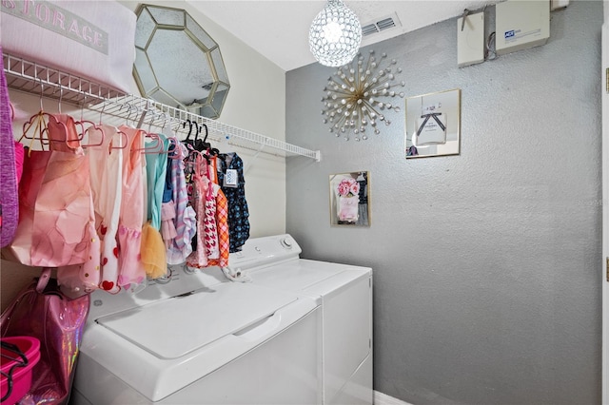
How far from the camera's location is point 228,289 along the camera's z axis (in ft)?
4.53

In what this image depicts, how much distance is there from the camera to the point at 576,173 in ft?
4.62

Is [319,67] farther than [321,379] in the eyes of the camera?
Yes

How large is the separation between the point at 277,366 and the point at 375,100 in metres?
1.69

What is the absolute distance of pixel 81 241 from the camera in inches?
33.4

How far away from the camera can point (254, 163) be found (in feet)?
6.77

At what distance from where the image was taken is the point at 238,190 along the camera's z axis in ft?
4.79

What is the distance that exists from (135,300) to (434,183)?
169cm

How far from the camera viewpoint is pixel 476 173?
64.7 inches

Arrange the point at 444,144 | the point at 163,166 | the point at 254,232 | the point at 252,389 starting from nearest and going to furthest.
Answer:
the point at 252,389
the point at 163,166
the point at 444,144
the point at 254,232

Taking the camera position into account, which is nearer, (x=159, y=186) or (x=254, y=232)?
(x=159, y=186)

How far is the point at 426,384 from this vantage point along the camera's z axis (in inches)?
70.3

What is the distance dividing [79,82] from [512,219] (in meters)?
2.04

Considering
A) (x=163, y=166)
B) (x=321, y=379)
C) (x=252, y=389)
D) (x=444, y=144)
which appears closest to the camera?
(x=252, y=389)

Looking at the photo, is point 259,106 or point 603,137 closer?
point 603,137

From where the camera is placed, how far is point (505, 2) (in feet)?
5.05

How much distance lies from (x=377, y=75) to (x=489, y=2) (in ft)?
2.28

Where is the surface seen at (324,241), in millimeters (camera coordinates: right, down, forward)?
(150, 296, 2178)

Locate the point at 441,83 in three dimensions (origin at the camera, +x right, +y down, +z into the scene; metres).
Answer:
(0.84, -0.73, 1.74)

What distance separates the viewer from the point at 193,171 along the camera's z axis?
1276 millimetres

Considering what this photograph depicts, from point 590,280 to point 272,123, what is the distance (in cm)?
212

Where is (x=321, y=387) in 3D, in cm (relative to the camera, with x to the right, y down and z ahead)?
(8, 84, 129)

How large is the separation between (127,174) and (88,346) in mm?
573
